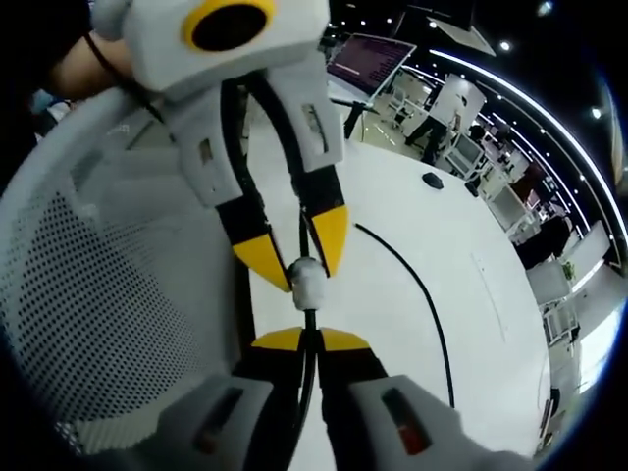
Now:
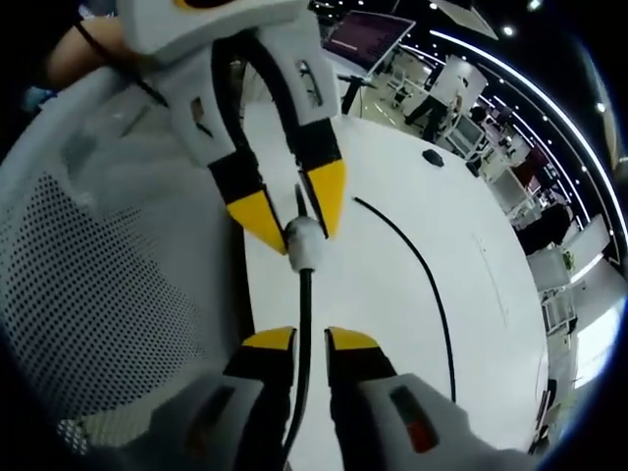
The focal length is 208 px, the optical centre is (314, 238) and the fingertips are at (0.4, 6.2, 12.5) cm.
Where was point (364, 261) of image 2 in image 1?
[365, 287]
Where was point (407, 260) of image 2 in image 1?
[406, 285]
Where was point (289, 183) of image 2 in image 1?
[292, 217]
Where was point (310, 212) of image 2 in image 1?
[313, 252]
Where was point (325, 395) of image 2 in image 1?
[317, 397]
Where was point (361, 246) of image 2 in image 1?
[362, 272]
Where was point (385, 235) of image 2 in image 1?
[385, 261]
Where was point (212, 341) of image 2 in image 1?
[213, 357]
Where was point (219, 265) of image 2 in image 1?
[223, 286]
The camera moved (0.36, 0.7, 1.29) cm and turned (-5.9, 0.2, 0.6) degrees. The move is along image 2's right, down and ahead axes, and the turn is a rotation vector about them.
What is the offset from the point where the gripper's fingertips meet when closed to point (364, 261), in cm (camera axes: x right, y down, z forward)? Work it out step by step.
Same point in image 1: (365, 287)
Lens distortion: small
With the camera's turn undone = (365, 287) rotated by (5.9, -0.2, -0.6) degrees = (364, 264)
Disparity in y = 264 - 261 = 3 px, too small to triangulate
Estimated depth ≈ 28.7 cm
Right of the camera ≈ 7.1 cm
Down from the camera ≈ 3.3 cm
Offset = (right, down, depth) - fingertips = (7.1, 3.3, 28.7) - (0.4, 6.2, 12.5) = (6.7, -2.9, 16.2) cm
Between the fingers? no
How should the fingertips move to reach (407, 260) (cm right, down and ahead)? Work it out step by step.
Same point in image 1: (406, 285)
Lens distortion: small
With the camera's turn undone = (406, 285) rotated by (5.9, -0.2, -0.6) degrees = (404, 262)
Disparity in x = 404 - 407 = -3 px, too small to triangulate
Estimated depth ≈ 31.5 cm
Right of the camera ≈ 15.3 cm
Down from the camera ≈ 3.6 cm
Offset = (right, down, depth) - fingertips = (15.3, 3.6, 31.5) - (0.4, 6.2, 12.5) = (14.9, -2.6, 19.0) cm
Between the fingers? no
